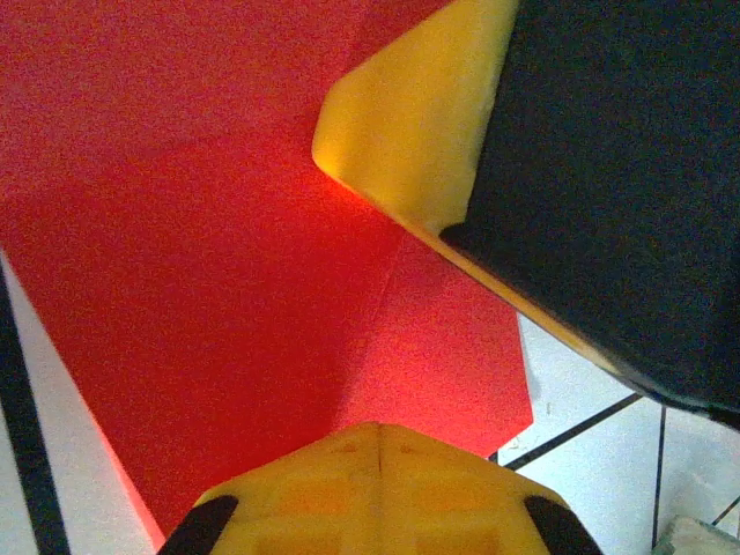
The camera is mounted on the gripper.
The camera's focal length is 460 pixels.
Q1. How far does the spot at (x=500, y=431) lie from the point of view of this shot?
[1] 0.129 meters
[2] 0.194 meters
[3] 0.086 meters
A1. [1] 0.129 meters

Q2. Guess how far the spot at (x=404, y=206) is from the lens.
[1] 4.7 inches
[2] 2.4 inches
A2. [2] 2.4 inches

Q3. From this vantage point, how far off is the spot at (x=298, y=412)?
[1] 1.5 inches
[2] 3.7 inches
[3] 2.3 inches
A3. [2] 3.7 inches

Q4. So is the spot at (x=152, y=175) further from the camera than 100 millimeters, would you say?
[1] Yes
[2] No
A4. [2] No

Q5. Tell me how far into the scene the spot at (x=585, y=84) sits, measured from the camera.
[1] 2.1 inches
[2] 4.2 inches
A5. [1] 2.1 inches

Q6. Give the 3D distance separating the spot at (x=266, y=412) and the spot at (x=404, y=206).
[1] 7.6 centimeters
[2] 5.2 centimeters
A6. [2] 5.2 centimeters

